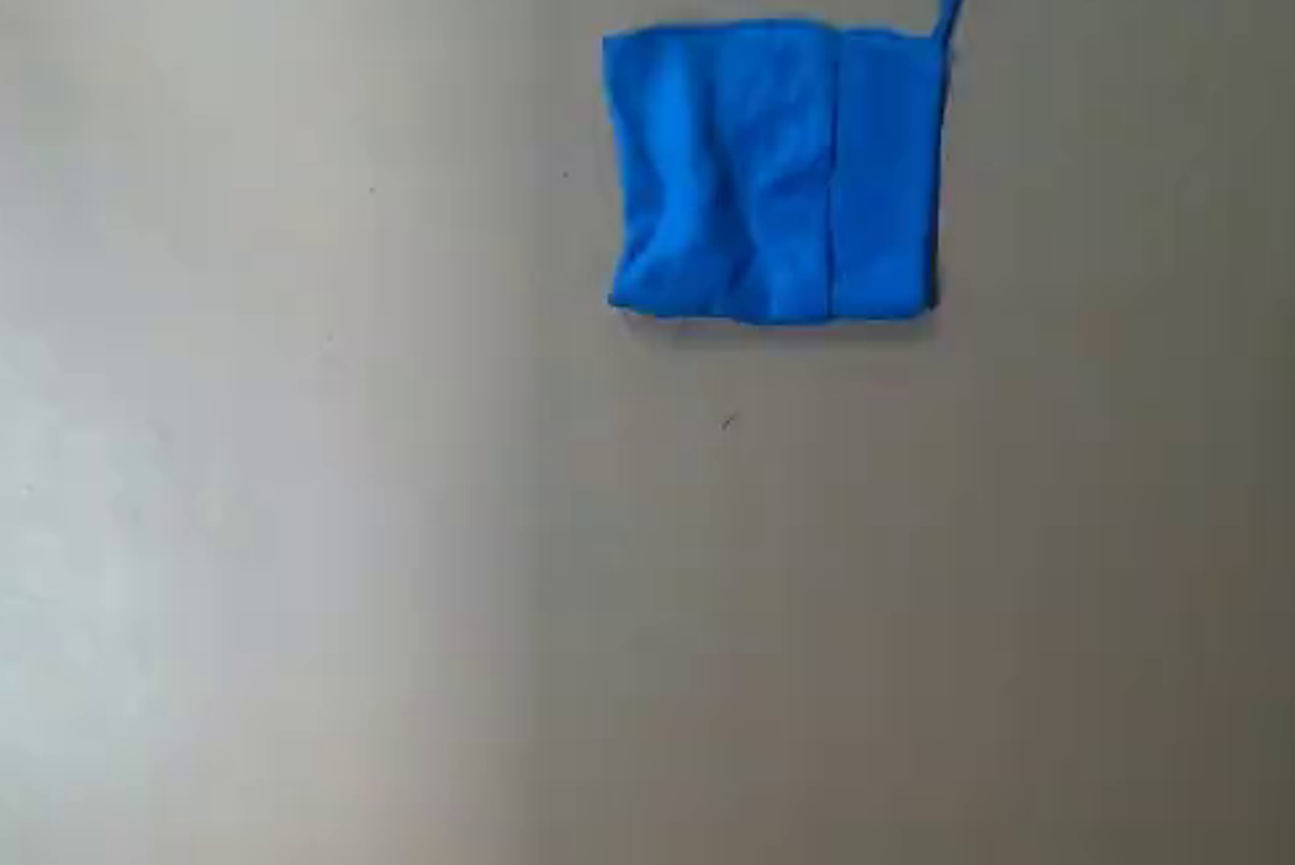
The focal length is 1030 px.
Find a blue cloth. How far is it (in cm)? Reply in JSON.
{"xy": [780, 144], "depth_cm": 52.7}
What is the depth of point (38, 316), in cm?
56.5
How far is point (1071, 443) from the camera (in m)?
0.569
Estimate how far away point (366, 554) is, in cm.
59.4
